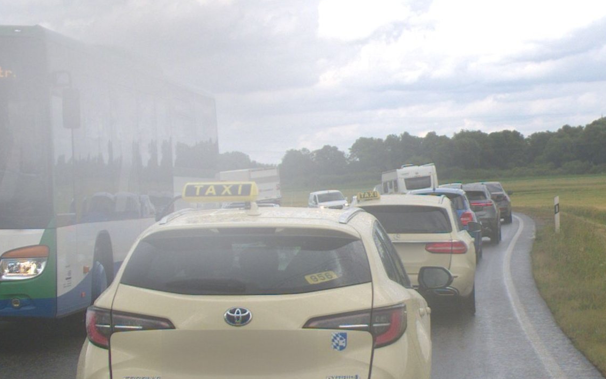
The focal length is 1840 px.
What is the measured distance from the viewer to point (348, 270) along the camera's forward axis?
9.03m

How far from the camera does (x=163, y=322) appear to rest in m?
8.33

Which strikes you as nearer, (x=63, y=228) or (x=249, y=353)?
(x=249, y=353)

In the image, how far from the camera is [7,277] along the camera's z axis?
58.3 ft

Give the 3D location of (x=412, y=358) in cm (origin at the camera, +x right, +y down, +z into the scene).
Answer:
(50, 77, 842)

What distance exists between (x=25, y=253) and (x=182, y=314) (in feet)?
31.3

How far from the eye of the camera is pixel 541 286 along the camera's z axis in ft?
91.5

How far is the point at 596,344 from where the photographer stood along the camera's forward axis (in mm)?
18260

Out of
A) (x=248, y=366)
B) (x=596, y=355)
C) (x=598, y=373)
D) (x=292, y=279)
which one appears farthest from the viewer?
(x=596, y=355)

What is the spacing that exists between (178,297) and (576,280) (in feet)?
67.4

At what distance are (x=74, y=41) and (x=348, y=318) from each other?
10.1m

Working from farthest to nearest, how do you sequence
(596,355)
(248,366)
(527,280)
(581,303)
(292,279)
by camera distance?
(527,280), (581,303), (596,355), (292,279), (248,366)

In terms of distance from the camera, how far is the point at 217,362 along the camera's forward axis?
8.34 metres

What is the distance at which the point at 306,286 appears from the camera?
33.6ft

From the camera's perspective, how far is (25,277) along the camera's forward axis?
698 inches

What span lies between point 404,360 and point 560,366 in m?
7.72

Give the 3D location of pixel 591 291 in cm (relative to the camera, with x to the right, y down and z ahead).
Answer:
(401, 141, 2543)

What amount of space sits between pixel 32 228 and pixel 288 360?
9864mm

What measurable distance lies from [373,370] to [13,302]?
32.6 feet

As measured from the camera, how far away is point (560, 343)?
18.5 metres

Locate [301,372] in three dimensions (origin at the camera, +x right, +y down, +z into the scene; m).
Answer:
(-0.01, 0.82, 8.23)

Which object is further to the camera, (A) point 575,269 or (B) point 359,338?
(A) point 575,269

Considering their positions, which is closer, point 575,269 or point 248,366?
point 248,366
